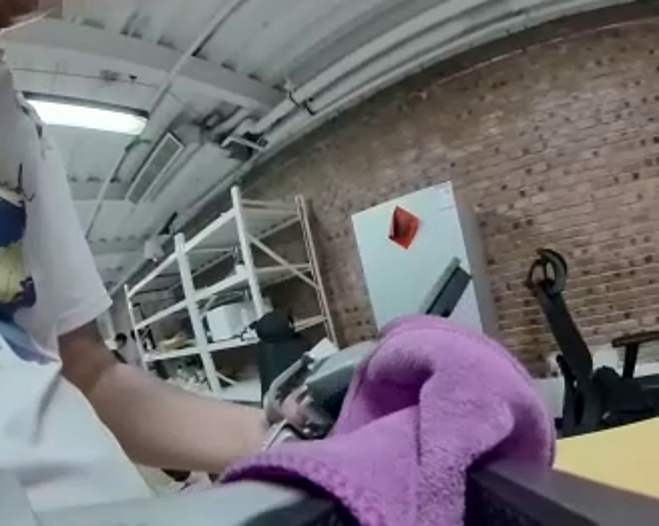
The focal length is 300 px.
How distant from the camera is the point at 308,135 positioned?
2433 mm

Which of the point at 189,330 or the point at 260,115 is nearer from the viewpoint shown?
the point at 260,115

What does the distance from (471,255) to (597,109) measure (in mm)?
1124

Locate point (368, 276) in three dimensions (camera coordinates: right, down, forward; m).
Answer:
(0.177, 0.058, 1.406)

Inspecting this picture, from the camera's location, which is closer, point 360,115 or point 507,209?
point 507,209

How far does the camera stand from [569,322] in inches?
34.82

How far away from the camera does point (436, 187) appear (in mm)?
1197

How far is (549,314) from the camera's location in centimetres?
75.8

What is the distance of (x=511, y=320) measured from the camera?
1.507 meters

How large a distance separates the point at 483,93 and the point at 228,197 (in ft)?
8.042

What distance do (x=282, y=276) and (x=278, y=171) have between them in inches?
35.34

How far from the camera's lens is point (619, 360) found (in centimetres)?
106.8

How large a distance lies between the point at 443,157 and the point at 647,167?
1.165m

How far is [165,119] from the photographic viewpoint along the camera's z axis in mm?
2368

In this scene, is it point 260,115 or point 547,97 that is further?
point 260,115

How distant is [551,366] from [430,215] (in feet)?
3.766

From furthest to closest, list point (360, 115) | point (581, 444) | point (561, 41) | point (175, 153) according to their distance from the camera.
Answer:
point (175, 153) > point (360, 115) > point (561, 41) > point (581, 444)

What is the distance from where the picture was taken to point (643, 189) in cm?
101.1

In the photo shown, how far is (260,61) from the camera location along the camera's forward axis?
80.09 inches

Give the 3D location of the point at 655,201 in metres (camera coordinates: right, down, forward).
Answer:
(1.581, -0.392, 0.969)

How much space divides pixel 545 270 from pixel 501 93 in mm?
1186

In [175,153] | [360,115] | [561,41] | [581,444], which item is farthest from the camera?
[175,153]

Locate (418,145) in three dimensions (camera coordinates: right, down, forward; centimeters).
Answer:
(52.9, -75.8, 184.1)
